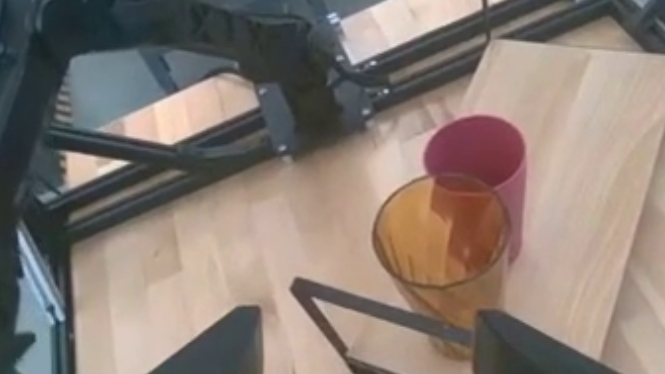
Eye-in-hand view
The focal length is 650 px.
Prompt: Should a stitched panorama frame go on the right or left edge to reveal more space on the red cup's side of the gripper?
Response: right

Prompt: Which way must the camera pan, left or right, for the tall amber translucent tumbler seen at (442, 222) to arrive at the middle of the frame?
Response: right

